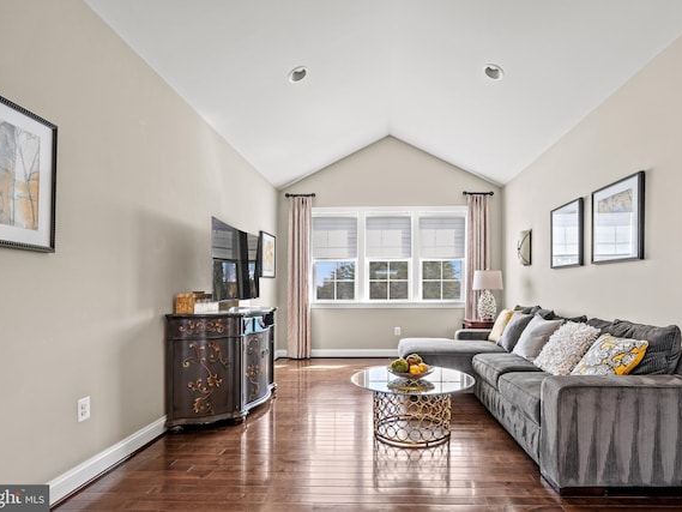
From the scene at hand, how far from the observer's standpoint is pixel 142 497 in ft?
8.01

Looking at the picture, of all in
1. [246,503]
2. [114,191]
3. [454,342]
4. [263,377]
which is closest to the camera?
[246,503]

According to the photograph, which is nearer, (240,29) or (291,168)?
(240,29)

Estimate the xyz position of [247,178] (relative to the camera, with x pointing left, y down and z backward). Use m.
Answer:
(1.15, -0.96, -5.61)

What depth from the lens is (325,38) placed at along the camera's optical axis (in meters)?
3.74

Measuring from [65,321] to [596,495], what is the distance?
3.00 meters

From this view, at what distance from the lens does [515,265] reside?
611 cm

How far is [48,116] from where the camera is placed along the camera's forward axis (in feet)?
7.66

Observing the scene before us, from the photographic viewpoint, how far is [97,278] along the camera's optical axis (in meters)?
2.73

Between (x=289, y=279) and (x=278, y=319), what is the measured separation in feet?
2.12

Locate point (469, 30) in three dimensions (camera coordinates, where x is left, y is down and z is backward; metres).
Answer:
(-1.00, -1.76, -3.51)

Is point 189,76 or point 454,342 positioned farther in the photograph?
point 454,342

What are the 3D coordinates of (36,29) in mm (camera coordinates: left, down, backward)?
(1486, -1107, -2244)

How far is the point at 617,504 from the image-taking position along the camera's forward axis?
232cm

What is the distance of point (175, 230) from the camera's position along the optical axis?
12.3 ft

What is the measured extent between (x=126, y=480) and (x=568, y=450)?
2.50m

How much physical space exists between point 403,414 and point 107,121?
2.90 m

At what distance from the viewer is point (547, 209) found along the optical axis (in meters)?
4.97

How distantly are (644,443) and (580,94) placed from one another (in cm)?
272

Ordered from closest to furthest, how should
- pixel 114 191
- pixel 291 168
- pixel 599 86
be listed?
pixel 114 191 → pixel 599 86 → pixel 291 168

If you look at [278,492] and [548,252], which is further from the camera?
[548,252]

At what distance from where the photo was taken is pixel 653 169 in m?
3.02

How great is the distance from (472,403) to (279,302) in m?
3.53
